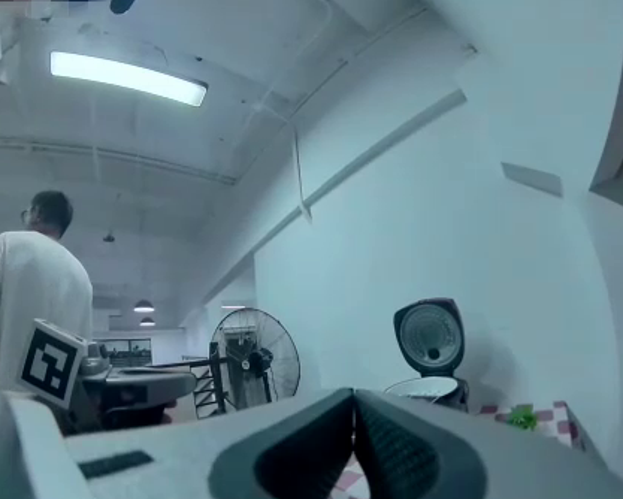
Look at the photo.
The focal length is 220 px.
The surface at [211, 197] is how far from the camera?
360.6 centimetres
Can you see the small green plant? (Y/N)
Y
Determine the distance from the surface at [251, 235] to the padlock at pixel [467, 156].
no padlock in view
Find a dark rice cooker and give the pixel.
[428, 366]
